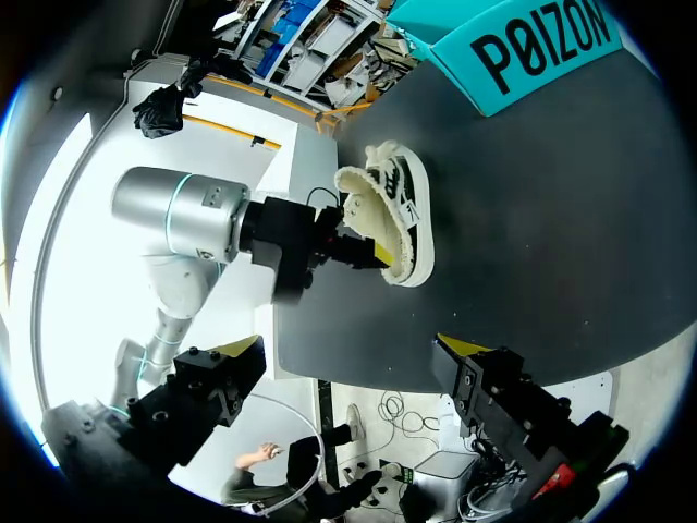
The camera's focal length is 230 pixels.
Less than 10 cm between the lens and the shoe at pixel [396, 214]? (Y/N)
N
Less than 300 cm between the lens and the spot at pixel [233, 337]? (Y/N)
Y
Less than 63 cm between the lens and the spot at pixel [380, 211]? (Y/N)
Y
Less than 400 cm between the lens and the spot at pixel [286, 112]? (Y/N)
Y
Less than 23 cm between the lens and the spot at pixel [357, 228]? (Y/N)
N
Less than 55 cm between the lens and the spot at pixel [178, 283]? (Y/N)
Y
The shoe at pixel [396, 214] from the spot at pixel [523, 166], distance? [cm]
19.2 cm
